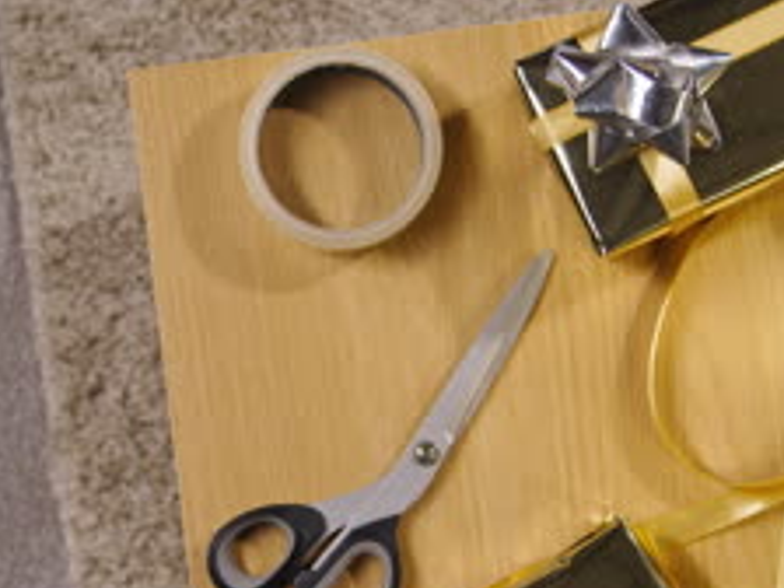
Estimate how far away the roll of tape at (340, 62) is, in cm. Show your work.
Edge pixels: (237, 148), (444, 148)
True size ≈ 8.6 cm
Size in the image = 444 - 237 = 207 px
Focal length ≈ 1270 px
Distance from the camera = focal length · true size / size in the image = 1270 · 8.6 / 207 = 52.8 cm
